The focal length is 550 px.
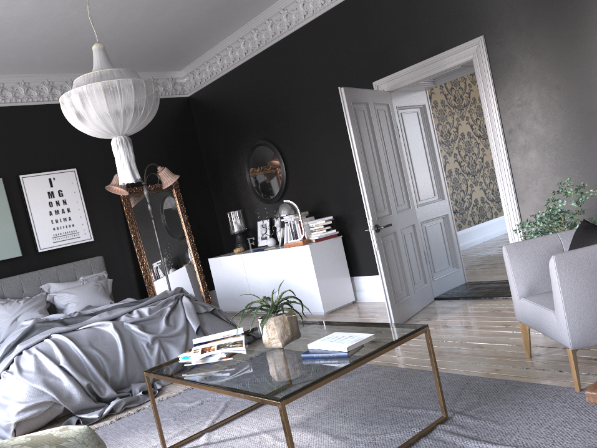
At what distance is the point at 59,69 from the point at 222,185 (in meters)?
2.86

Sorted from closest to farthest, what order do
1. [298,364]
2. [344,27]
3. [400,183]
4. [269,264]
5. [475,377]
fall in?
[298,364] → [475,377] → [400,183] → [344,27] → [269,264]

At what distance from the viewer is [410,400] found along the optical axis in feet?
11.5

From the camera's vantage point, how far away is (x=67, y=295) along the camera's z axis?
22.9 ft

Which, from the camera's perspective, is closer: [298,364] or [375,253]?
[298,364]

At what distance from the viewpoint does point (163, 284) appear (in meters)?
8.35

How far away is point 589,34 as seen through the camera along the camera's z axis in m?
4.52

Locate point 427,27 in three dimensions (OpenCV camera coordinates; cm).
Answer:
(130, -197, 562)

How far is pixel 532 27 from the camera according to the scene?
4.85 meters

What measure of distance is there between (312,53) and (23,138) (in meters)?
4.05

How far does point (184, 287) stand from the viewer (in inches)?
337

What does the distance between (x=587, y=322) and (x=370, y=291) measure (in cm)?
391

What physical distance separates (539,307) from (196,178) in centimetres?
666

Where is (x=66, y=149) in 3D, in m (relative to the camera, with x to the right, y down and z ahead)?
(-3.28, -1.05, 7.84)

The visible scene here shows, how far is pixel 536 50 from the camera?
16.0ft

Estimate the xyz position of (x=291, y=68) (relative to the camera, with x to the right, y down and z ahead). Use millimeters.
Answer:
(-89, -2004, 7218)

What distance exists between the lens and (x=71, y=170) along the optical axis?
7.80 m

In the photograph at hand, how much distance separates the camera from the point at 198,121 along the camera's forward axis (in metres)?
9.13

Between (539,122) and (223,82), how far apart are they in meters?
4.92

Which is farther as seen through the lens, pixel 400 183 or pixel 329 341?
pixel 400 183

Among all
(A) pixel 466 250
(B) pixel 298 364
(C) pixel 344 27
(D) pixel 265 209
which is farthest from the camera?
(A) pixel 466 250

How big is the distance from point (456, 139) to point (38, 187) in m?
6.83

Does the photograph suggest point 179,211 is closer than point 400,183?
No
